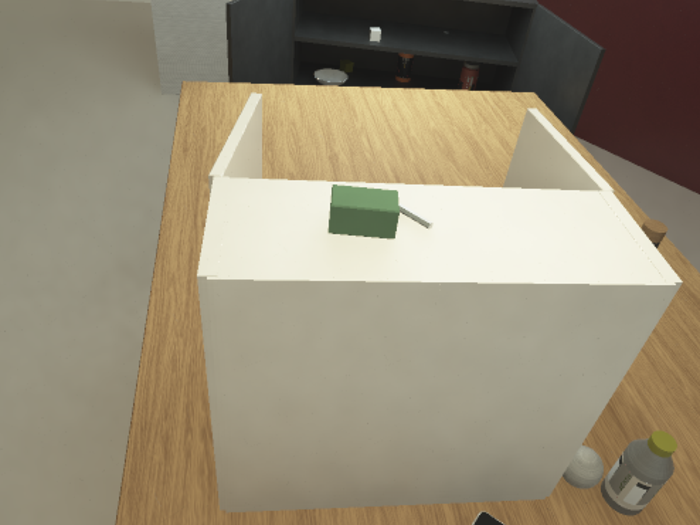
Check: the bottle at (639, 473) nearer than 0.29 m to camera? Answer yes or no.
No
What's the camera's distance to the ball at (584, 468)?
0.758 m
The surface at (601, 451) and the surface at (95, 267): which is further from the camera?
The surface at (95, 267)
